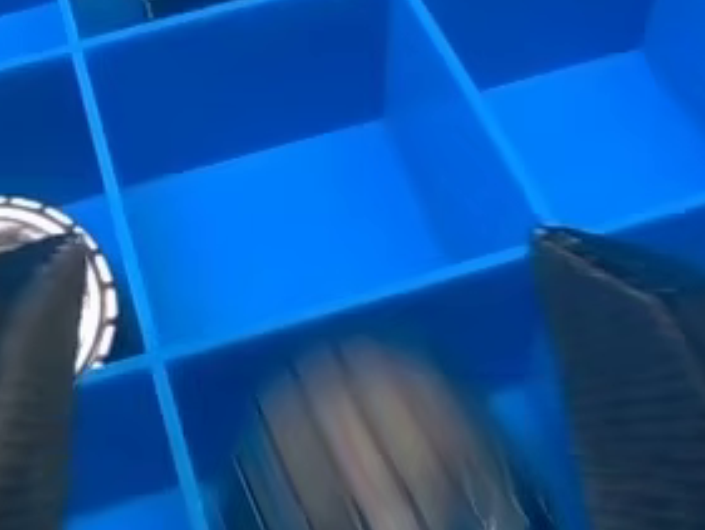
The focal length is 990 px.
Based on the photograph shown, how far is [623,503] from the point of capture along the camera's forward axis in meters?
0.091

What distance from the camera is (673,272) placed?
0.088m

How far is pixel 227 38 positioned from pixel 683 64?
81 millimetres

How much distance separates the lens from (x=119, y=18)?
0.632 feet

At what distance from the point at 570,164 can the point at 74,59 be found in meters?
0.086

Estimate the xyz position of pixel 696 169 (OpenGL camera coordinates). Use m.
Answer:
(0.057, 0.016, -0.172)

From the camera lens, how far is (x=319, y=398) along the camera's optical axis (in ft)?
0.392

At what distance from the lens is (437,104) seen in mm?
151

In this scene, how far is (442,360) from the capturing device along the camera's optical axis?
128 millimetres

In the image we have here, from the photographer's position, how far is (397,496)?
0.113 m

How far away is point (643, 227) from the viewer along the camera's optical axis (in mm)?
129

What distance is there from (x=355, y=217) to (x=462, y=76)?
0.037 metres

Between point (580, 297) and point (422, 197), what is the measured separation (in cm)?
7.5

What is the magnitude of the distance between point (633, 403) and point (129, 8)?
144 millimetres

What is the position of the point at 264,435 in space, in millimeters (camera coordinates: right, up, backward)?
(-11, -20, -120)

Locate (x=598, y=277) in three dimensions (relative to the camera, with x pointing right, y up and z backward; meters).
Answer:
(0.022, -0.001, -0.091)

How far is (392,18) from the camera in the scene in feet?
0.523

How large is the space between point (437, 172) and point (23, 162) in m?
0.068
